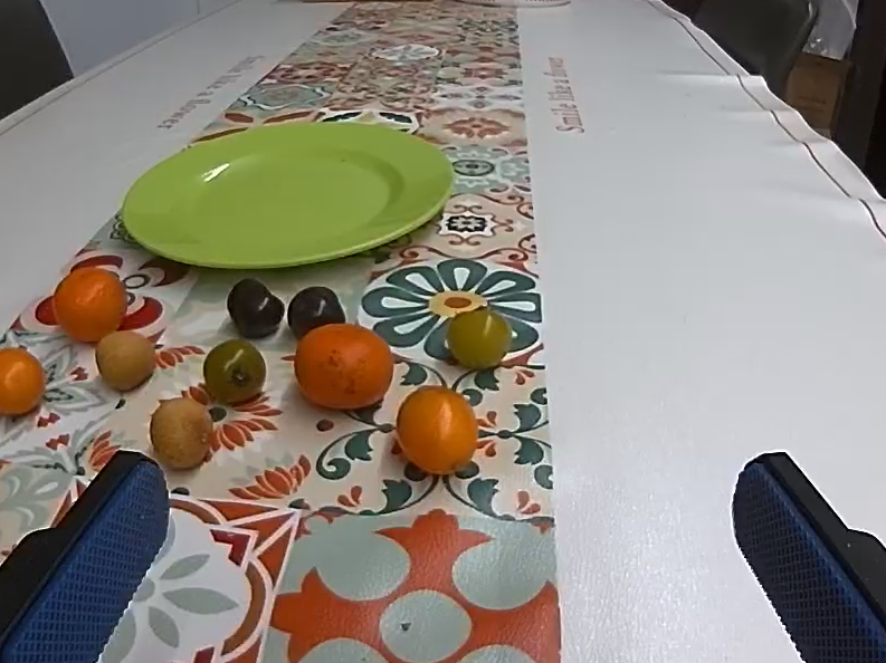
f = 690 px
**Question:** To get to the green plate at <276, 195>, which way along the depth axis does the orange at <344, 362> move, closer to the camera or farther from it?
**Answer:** farther

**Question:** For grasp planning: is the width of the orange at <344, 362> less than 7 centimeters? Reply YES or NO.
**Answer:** YES

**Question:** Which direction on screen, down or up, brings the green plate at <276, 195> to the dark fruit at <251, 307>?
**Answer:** down

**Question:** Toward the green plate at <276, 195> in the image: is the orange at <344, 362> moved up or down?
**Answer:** up

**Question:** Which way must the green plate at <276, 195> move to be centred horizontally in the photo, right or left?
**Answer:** right

